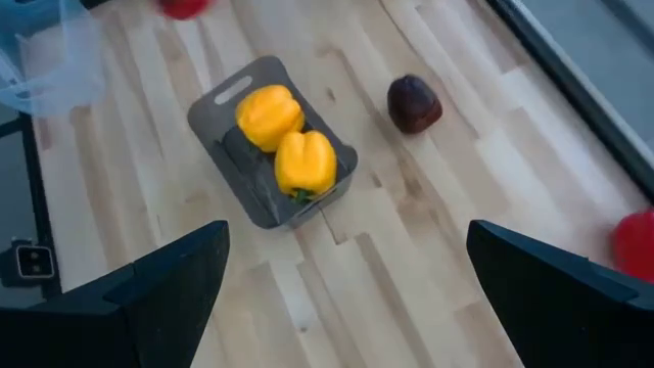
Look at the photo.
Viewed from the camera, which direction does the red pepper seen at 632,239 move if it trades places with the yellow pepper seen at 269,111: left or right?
left
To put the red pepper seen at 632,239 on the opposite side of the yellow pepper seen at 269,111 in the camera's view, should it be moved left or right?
left
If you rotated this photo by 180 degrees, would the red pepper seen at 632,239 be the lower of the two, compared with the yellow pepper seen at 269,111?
no
